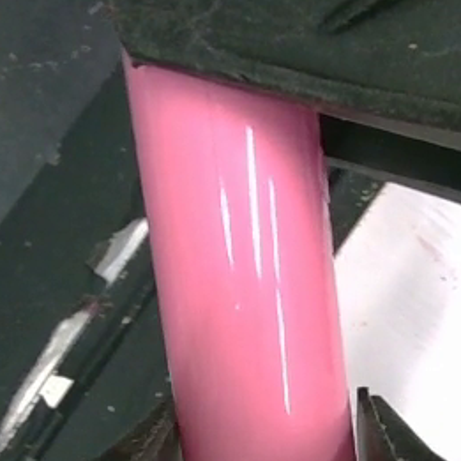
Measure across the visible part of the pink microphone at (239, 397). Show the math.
True span ≈ 3.1 cm
Endpoints: (178, 407), (347, 382)
Span in pixels = √((347 - 178)² + (407 - 382)²) = 171 px
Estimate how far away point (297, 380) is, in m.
0.118
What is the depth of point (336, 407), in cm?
12.4
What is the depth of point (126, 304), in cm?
35.0
